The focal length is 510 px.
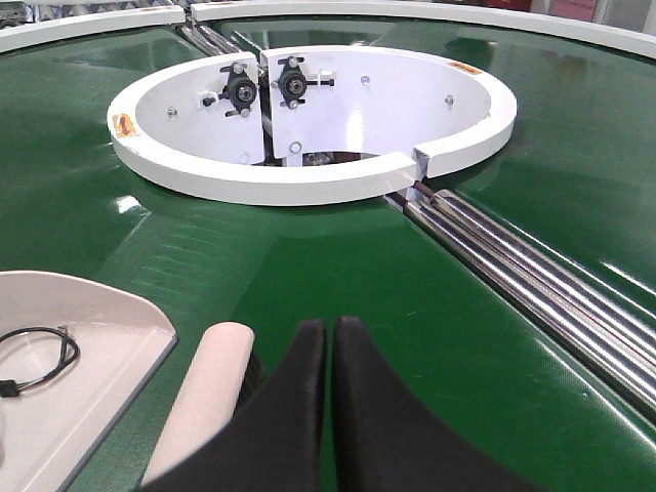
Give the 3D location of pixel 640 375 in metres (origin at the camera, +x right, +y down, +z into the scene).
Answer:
(0.248, 0.115, 0.405)

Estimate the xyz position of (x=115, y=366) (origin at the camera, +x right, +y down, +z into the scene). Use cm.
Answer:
(-16.7, 10.8, 40.5)

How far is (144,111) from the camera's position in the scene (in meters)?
0.809

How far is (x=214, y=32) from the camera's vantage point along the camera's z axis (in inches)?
53.33

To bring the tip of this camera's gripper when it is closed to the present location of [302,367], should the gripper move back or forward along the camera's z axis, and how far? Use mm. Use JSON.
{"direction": "back", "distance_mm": 28}

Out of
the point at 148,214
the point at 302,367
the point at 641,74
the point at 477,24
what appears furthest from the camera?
the point at 477,24

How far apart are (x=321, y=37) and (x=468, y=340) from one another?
110.0 centimetres

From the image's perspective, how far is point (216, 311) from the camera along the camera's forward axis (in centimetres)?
46.1

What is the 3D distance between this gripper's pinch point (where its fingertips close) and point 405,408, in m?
0.042

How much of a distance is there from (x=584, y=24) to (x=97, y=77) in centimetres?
117.5

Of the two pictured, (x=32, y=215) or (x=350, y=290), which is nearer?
(x=350, y=290)

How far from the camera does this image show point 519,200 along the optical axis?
2.077ft

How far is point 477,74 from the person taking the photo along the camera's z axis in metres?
0.920

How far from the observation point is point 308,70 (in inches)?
42.22

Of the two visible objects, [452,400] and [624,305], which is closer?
[452,400]

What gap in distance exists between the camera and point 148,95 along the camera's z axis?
2.754 feet

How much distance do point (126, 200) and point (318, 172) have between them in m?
0.237

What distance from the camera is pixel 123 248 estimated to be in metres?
0.540

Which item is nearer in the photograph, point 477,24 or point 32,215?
point 32,215

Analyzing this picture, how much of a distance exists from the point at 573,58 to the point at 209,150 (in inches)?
32.77

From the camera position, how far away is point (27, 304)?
0.428 meters

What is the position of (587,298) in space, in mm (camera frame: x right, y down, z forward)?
(246, 64, 481)

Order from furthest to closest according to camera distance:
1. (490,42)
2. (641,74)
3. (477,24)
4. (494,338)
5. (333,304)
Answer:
(477,24)
(490,42)
(641,74)
(333,304)
(494,338)

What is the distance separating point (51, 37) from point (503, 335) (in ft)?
4.185

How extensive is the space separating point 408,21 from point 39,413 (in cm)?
141.8

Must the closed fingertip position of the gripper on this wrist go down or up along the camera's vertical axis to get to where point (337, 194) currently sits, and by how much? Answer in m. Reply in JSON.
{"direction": "up", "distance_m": 0.073}

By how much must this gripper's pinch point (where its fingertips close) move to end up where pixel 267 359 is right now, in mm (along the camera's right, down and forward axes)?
(-49, 76, 295)
